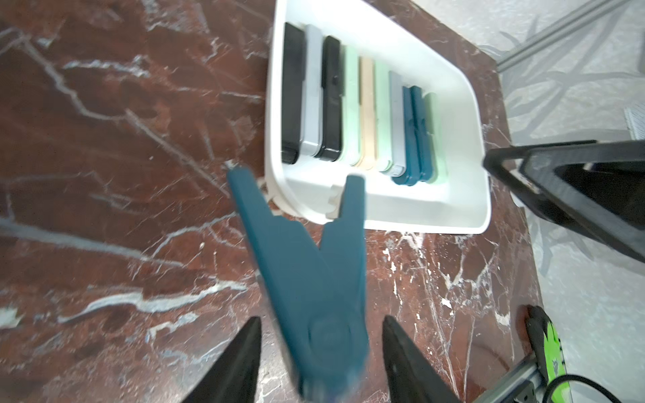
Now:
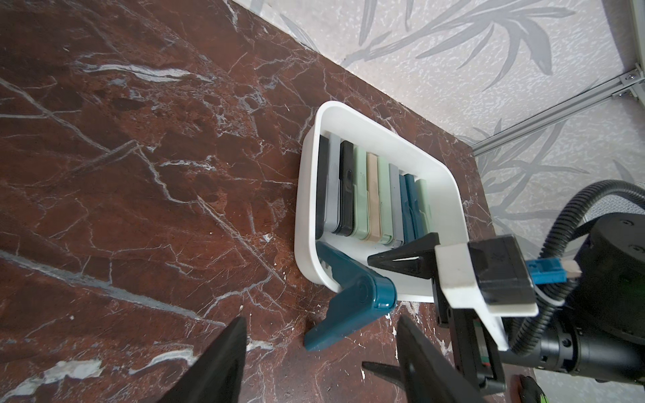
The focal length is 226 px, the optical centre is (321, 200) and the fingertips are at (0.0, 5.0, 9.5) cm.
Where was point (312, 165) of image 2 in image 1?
[274, 64]
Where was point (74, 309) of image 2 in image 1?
out of view
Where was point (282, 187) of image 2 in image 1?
[247, 102]
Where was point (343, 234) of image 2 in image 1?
[328, 159]
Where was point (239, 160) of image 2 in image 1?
[183, 64]
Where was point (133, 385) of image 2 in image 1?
[67, 333]
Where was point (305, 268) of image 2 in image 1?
[277, 198]
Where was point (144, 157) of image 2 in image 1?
[35, 54]
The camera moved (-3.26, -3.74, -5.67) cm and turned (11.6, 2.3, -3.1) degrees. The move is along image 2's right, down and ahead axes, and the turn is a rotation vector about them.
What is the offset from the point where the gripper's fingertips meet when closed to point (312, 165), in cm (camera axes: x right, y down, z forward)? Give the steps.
In image 1: (274, 64)
Lens distortion: small
Without the rotation = (274, 64) rotated by (-11.6, -2.3, 3.1) degrees = (275, 117)
Parallax in y = 117 - 165 = -48 px
Pixels from centre = 117 - 200 = -83 px
Depth = (focal length · move down - pixels from centre · move ahead) / parallax = (226 · (-3.74) - (-83) · (-5.67)) / (-48) = (-845.24 - 470.61) / (-48) = -1315.85 / (-48) = 27.4 cm
Right of the camera ≈ -1.1 cm
Down from the camera ≈ -4.0 cm
Offset = (right, down, depth) - fingertips = (-1.1, -4.0, 27.4) - (0.0, 5.0, 9.5) = (-1.1, -9.0, 17.9) cm
Would the fingertips close on that exact spot? no
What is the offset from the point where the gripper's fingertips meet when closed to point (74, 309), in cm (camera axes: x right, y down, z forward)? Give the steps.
In image 1: out of view, so can't triangulate
Depth ≈ 18.0 cm
Right of the camera ≈ -19.8 cm
Down from the camera ≈ 8.2 cm
Offset = (right, down, depth) - fingertips = (-19.8, 8.2, 18.0) - (0.0, 5.0, 9.5) = (-19.8, 3.2, 8.5) cm
Would the fingertips close on that exact spot? no
